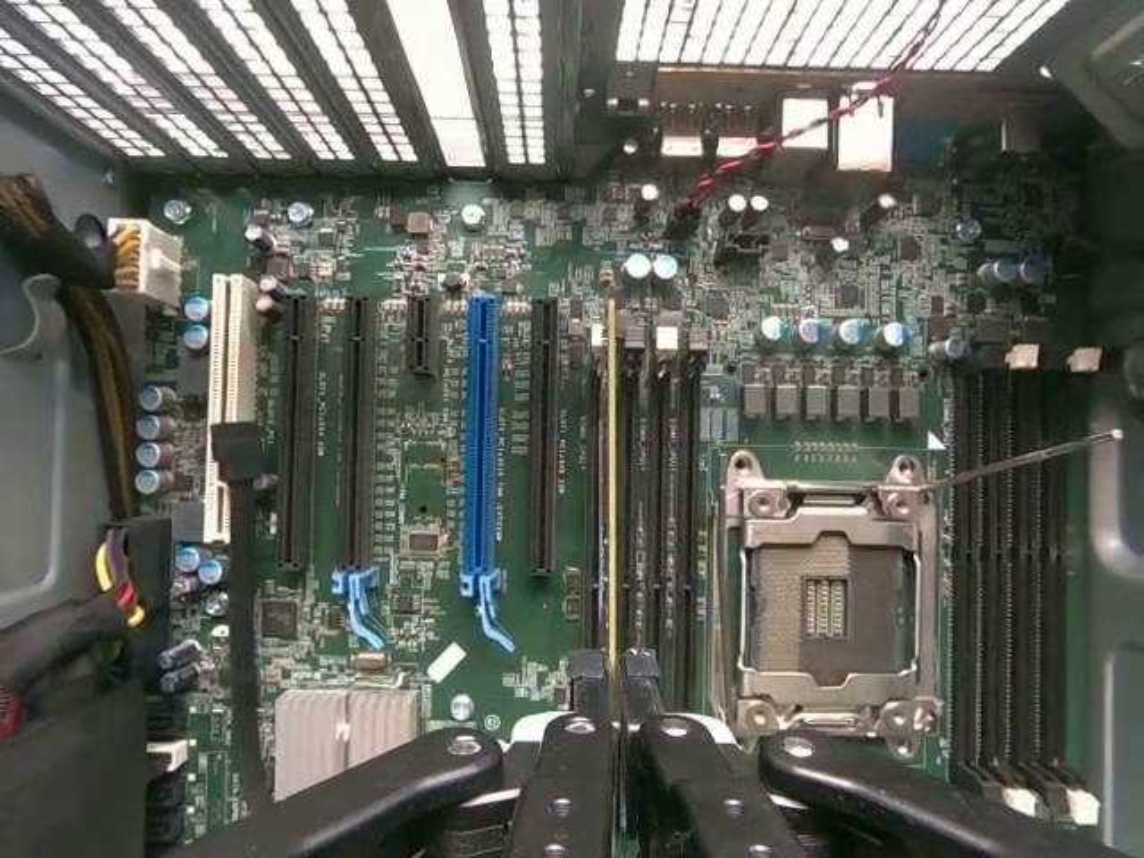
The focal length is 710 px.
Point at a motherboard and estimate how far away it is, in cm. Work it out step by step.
Location: (447, 353)
Endpoints: (147, 506), (1082, 491)
Span in pixels = sqrt((1082 - 147)**2 + (506 - 491)**2) = 935 px
Physical span ~ 31.8 cm
Distance = focal length * physical span / span in pixels = 710 * 31.8 / 935 = 24.1 cm
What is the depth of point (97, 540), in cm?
22.2
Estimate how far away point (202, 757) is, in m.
0.232
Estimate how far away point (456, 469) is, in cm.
23.6
